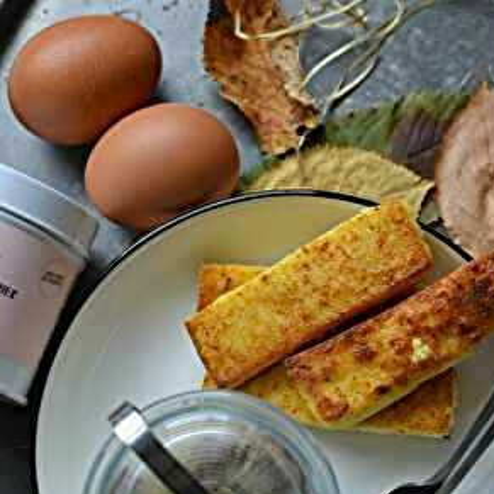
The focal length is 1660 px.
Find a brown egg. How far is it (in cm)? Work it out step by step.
Pixel: (162, 165)
Opposite edges: (87, 190), (233, 140)
Size in the image = √((233 − 87)² + (190 − 140)²) = 154 px
Actual size ≈ 5.6 cm
Depth = focal length × actual size ÷ size in the image = 1660 × 5.6 ÷ 154 = 60.4 cm
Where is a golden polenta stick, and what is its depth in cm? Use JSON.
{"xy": [411, 340], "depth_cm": 60.0}
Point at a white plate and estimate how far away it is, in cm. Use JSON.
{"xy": [362, 462], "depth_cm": 61.8}
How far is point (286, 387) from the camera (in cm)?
61.5
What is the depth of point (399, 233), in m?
0.60
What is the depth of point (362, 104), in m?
0.65
